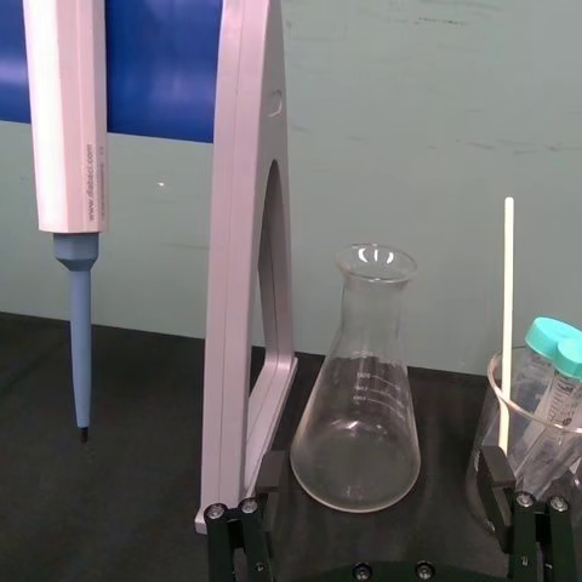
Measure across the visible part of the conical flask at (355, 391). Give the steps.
True size: about 15.8 cm
Edges: (355, 245), (355, 512)
Size in the image = 512 - 245 = 267 px
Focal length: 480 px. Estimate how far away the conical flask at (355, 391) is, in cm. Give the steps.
Distance from the camera = focal length * true size / size in the image = 480 * 15.8 / 267 = 28.4 cm
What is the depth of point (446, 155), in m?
0.59
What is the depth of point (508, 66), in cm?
53.7
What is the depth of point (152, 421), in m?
0.34
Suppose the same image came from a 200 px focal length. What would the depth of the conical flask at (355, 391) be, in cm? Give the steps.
Distance from the camera = focal length * true size / size in the image = 200 * 15.8 / 267 = 11.8 cm
